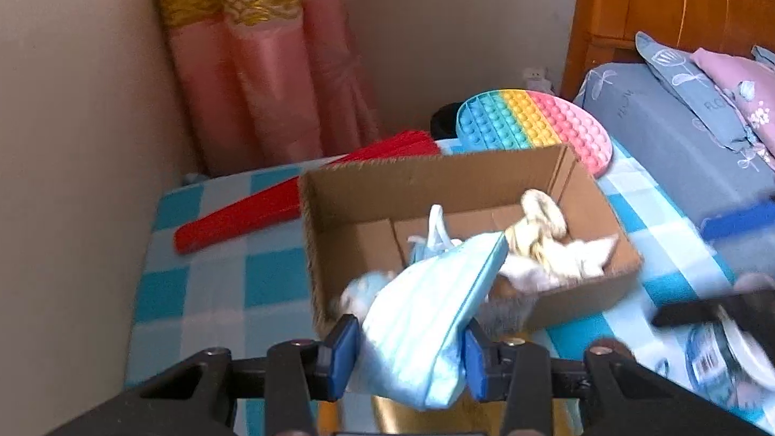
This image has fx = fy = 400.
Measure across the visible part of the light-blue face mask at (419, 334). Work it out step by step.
Real size ≈ 5.8 cm
Opposite edges: (398, 401), (446, 251)
Size in pixels = √((446 - 398)² + (401 - 251)²) = 157 px
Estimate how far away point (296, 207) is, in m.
0.360
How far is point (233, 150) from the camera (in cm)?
53.1
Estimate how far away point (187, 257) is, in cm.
33.0
